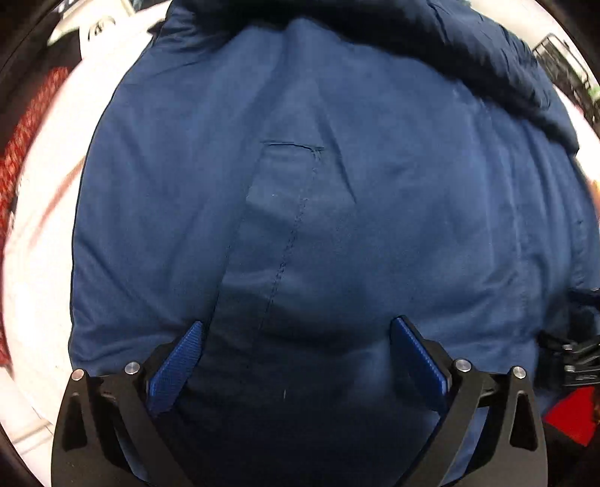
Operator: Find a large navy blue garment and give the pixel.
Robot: (338, 210)
